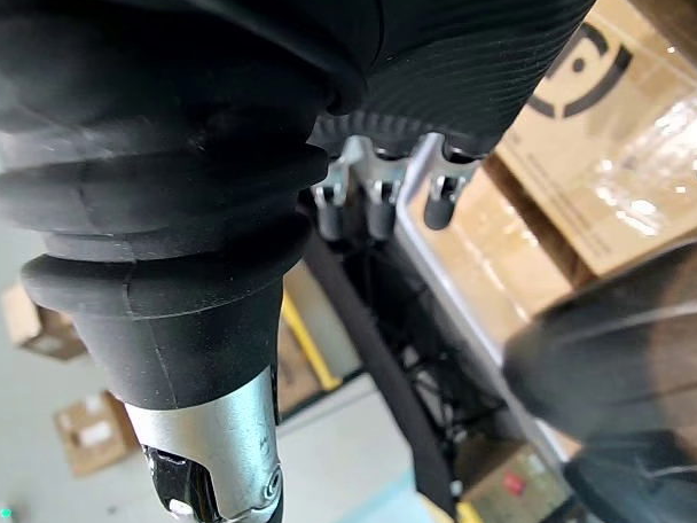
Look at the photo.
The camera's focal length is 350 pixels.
point x=457, y=84 further from lens than point x=401, y=157
Answer yes or no.
No.
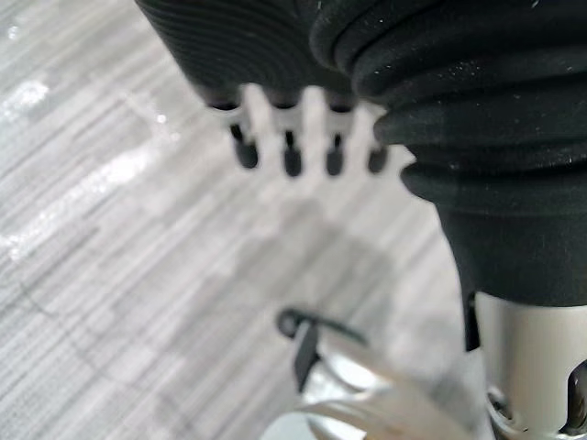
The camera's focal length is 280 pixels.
point x=411, y=70 further from lens than point x=260, y=221
Answer yes or no.
No.
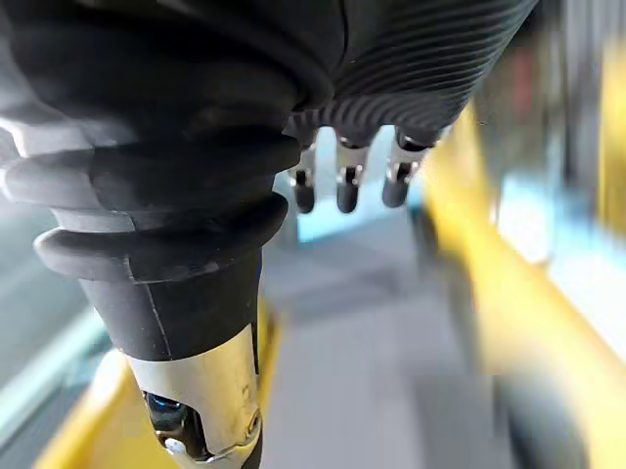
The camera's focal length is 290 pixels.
point x=455, y=62 further from lens than point x=245, y=384
Answer yes or no.
No.
